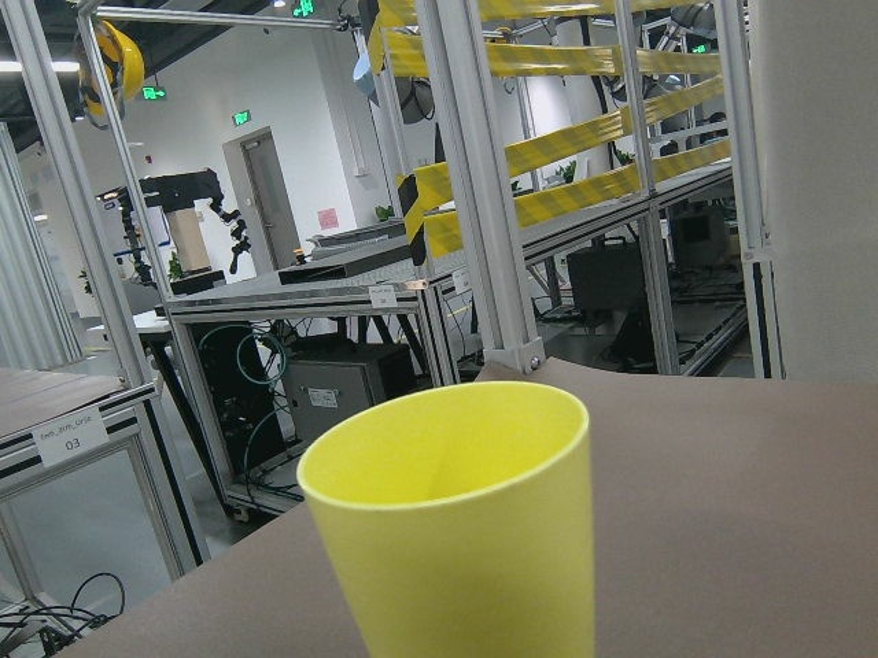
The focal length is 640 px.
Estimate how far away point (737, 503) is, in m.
0.264
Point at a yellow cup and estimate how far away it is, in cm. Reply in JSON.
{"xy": [480, 583], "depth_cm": 13.8}
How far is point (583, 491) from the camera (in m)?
0.154
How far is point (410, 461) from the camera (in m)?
0.198
